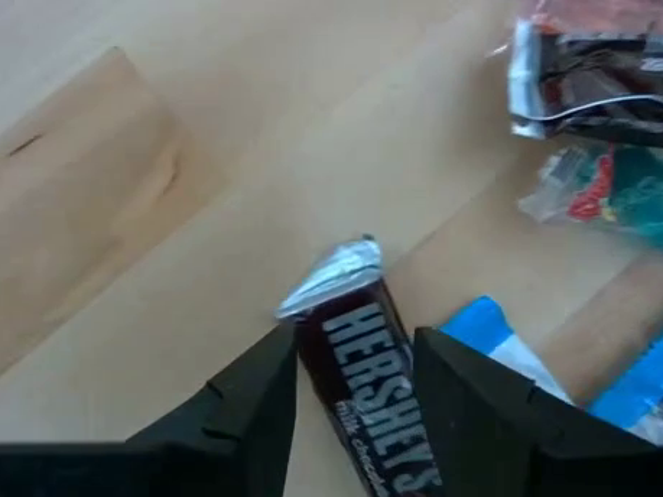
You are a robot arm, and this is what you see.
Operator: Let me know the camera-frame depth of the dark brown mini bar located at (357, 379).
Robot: Seen from the camera, the dark brown mini bar located at (357, 379) lies at a depth of 11.4 centimetres.
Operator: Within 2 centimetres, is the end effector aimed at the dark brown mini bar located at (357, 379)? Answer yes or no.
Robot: Yes
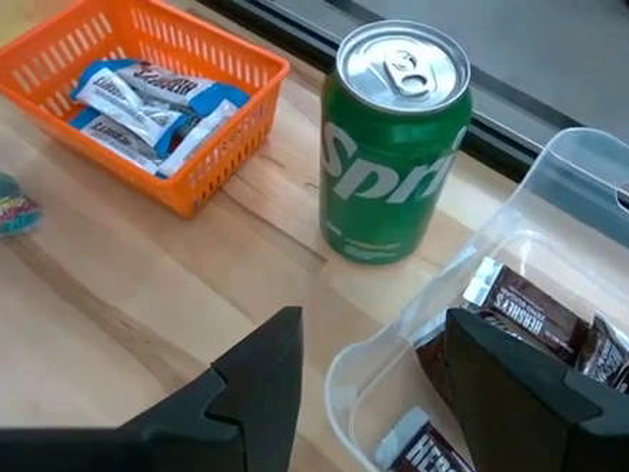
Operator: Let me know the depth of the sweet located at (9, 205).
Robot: Seen from the camera, the sweet located at (9, 205) lies at a depth of 27.6 centimetres.
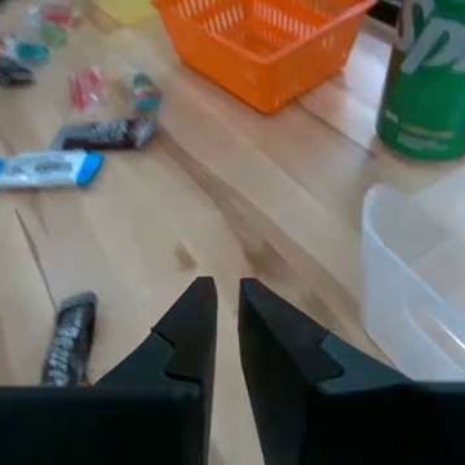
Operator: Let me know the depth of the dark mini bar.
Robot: Seen from the camera, the dark mini bar lies at a depth of 22.1 centimetres.
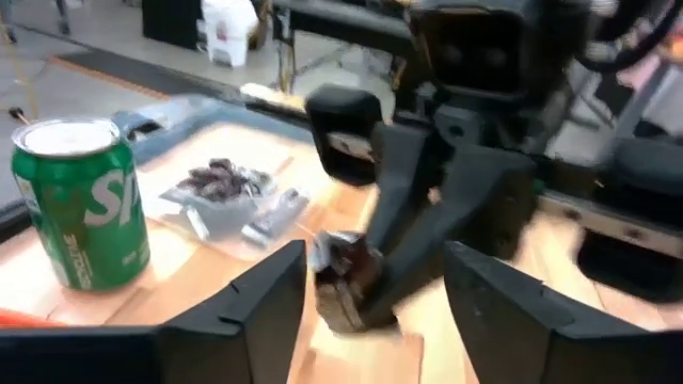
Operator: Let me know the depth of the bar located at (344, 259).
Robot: Seen from the camera, the bar located at (344, 259) lies at a depth of 10.9 centimetres.
